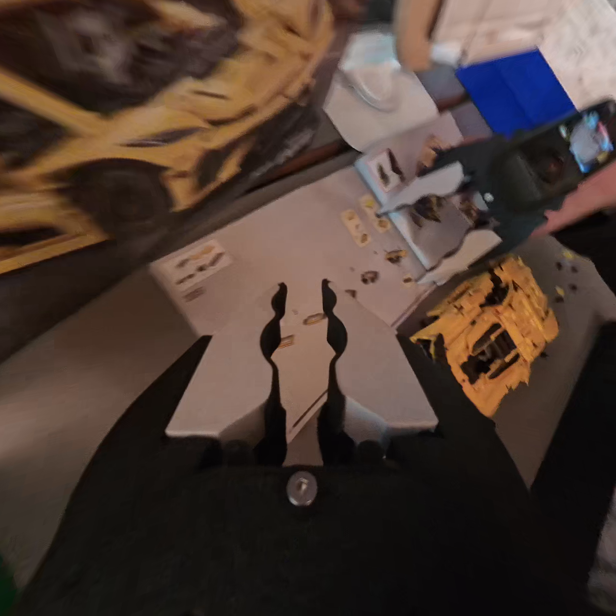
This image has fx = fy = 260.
[request] The spot at pixel 434,268 — depth? Round it. Spell it out.
[reply] Thirty centimetres
[request] Along the viewing direction, how far away is the spot at pixel 2,41? Round it. Spell it out.
[reply] Seven centimetres
[request] Need the closer of the spot at pixel 452,73 and the spot at pixel 41,193 to the camera.
[reply] The spot at pixel 41,193
[request] Along the camera's optical axis, how much farther is the spot at pixel 219,313 than the spot at pixel 132,207? Round it. Spell it out.
[reply] Seven centimetres
[request] Is the spot at pixel 220,547 more than 1.8 centimetres from where the picture was taken? Yes or no?
[reply] Yes
[request] How far are the spot at pixel 219,313 and the spot at pixel 2,41 from each other? Round it. Spell it out.
[reply] Eighteen centimetres
[request] How far does the spot at pixel 434,268 sit from the spot at pixel 132,207? Round it. Spell it out.
[reply] Twenty-nine centimetres
[request] Let me check the distance from the spot at pixel 41,193 to the spot at pixel 452,73. Round it. Spell it out.
[reply] Sixty-six centimetres
